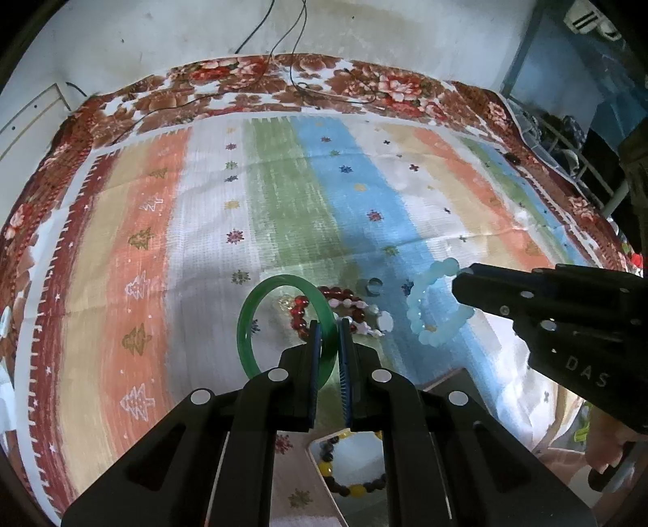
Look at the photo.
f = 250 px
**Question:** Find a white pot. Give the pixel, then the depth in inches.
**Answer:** Not in frame.

**Question:** When you look at this photo, can you tell me which of the two, point x=236, y=288 or point x=167, y=114, is positioned farther away from the camera that took it?
**Answer:** Point x=167, y=114.

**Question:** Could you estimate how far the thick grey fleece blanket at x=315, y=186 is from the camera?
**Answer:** Not found.

**Question:** the depth at the striped cloth at x=284, y=195?
**Answer:** 13.5in.

